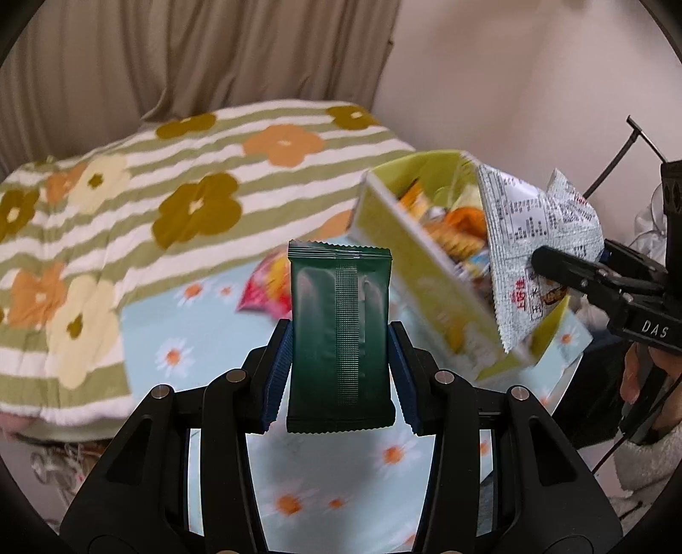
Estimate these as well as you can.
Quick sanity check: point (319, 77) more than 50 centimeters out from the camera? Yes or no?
Yes.
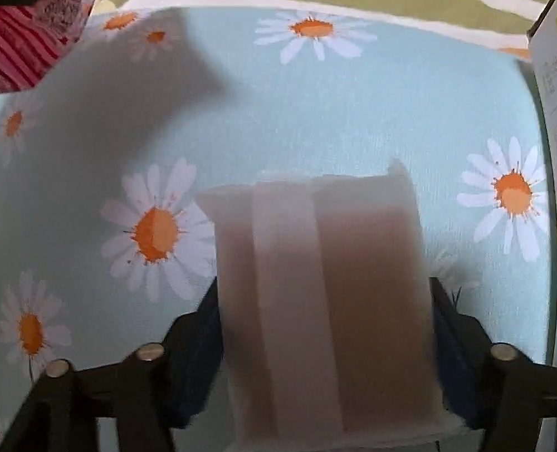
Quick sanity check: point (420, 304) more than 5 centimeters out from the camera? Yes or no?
Yes.
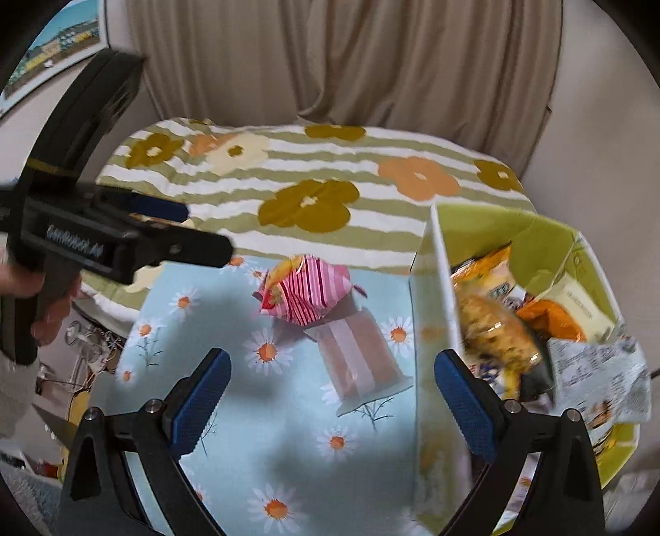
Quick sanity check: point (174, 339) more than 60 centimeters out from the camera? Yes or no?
No.
